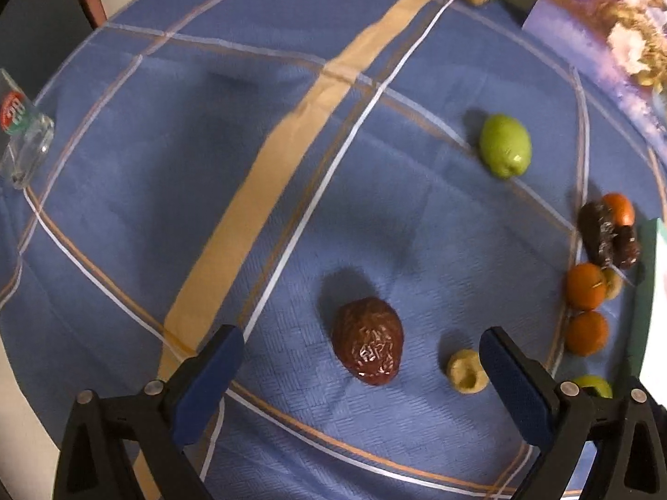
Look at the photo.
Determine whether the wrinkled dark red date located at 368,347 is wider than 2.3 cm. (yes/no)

Yes

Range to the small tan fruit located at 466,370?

13 cm

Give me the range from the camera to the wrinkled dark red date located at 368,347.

12 cm

